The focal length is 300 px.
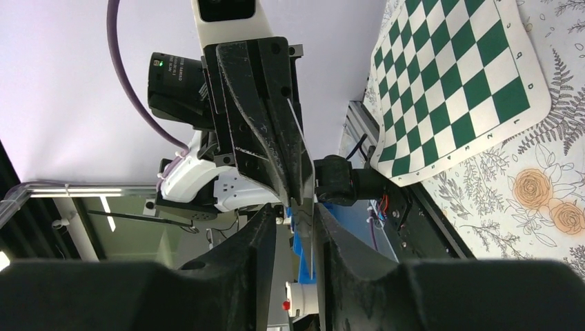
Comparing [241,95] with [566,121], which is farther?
[566,121]

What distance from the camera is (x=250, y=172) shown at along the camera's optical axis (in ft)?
0.77

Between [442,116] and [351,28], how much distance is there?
1.253ft

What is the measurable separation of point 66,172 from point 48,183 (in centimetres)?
7.3

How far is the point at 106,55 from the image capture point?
2.175ft

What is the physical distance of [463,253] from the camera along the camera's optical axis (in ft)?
1.25

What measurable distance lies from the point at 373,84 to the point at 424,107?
0.719ft

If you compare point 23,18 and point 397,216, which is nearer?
point 397,216

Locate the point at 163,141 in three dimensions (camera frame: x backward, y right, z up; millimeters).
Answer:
(-822, -365, 77)

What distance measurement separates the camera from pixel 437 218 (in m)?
0.43

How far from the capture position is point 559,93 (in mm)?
262

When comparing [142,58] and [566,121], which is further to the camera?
[142,58]

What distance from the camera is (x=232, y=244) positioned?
3.61 inches

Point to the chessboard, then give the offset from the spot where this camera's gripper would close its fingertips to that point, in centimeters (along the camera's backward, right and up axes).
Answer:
(469, 76), offset (-22.1, 21.9, 13.4)

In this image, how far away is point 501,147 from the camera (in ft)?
1.06

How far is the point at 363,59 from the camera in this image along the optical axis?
747 mm

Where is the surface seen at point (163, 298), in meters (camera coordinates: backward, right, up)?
(-0.032, -0.014, -0.014)

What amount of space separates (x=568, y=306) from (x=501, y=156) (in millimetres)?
354
